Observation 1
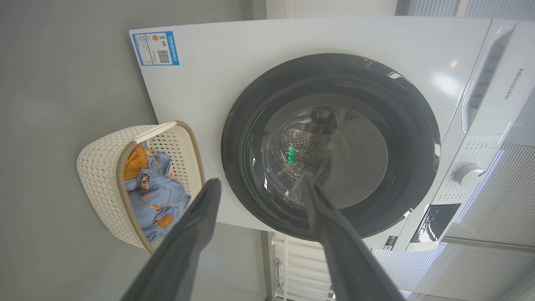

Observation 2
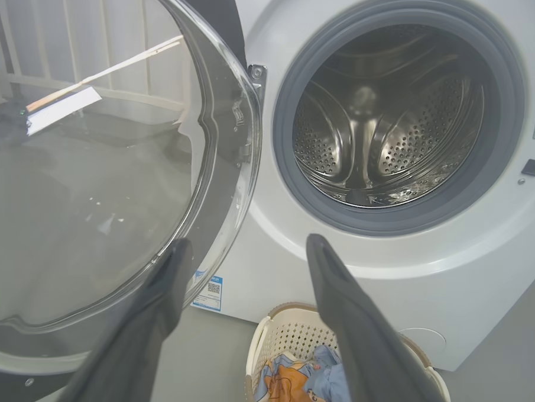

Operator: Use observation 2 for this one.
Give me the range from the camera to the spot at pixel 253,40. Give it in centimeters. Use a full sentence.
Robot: The z-distance from the camera to the spot at pixel 253,40 is 35 cm.
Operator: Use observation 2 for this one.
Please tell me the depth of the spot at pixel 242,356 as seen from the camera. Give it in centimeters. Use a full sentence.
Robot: From the lens, the spot at pixel 242,356 is about 57 cm away.
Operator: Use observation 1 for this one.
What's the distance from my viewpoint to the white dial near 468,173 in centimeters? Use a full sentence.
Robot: The camera sees the white dial near 468,173 at a depth of 40 cm.
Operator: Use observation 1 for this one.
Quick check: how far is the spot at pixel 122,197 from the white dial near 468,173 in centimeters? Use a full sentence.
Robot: The spot at pixel 122,197 and the white dial near 468,173 are 65 cm apart.
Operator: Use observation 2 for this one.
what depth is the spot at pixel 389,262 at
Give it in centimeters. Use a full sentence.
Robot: The distance from the camera to the spot at pixel 389,262 is 50 cm.
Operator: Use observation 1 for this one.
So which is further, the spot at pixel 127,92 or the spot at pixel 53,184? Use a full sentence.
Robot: Between the spot at pixel 127,92 and the spot at pixel 53,184, the more distant from the lens is the spot at pixel 127,92.
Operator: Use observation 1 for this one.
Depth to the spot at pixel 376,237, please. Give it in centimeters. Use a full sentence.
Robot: Seen from the camera, the spot at pixel 376,237 lies at a depth of 56 cm.
